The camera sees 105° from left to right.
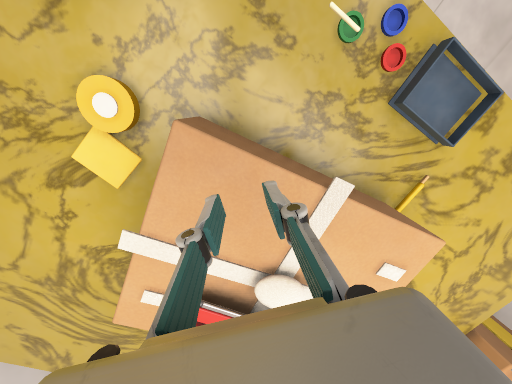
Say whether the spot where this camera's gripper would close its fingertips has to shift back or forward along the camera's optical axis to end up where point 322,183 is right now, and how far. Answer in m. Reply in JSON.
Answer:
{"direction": "forward", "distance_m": 0.132}

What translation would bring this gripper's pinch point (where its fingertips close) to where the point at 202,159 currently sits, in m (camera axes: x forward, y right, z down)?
(0.083, -0.059, -0.056)

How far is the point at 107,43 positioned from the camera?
329 millimetres

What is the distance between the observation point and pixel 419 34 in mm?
359

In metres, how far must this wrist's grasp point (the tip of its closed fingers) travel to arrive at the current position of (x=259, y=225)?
0.134

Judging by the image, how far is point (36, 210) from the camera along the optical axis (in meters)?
0.427

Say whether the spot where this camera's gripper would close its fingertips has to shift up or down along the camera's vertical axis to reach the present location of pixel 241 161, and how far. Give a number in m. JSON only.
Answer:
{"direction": "up", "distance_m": 0.054}

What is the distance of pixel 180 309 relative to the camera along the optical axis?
86mm

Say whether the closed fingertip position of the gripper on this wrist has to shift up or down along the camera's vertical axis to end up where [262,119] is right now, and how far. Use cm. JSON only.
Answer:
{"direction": "up", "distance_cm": 15.8}

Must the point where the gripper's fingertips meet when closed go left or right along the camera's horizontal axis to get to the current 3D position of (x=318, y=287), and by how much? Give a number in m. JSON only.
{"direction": "right", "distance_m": 0.034}

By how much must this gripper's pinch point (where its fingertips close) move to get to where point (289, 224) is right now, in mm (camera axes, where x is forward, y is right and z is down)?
(-56, 30, 5)

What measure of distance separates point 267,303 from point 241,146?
25.3cm

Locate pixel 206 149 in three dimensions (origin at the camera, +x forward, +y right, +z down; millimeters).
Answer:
(250, -63, -54)

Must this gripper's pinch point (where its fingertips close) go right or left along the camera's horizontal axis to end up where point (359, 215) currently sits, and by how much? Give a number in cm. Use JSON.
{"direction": "right", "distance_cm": 17.1}

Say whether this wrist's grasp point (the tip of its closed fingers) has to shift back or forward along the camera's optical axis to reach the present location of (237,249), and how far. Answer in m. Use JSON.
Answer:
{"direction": "forward", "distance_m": 0.141}

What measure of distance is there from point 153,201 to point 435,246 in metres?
0.466

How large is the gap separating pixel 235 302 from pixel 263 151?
27.3 centimetres

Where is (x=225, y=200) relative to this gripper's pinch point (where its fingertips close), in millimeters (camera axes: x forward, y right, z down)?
(108, -33, -2)

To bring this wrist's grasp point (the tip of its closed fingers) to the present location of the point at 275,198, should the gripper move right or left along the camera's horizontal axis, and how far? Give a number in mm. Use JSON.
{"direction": "right", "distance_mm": 25}

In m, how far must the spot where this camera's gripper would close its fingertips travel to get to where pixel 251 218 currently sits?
0.125
